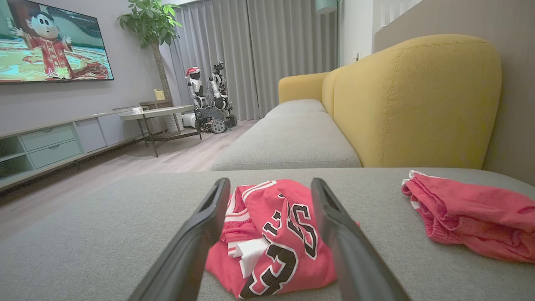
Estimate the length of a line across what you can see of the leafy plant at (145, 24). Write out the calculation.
True size: about 84.5 cm
Edge pixels: (120, 24), (180, 24)
Size in the image = 180 - 120 = 60 px
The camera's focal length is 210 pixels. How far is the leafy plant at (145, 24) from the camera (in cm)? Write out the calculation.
Depth = focal length * true size / size in the image = 210 * 84.5 / 60 = 295.8 cm
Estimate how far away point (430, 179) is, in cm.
32.8
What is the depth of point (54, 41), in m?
1.852
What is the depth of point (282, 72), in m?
3.538
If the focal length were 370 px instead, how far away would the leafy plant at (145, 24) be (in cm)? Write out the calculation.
Depth = focal length * true size / size in the image = 370 * 84.5 / 60 = 521.1 cm
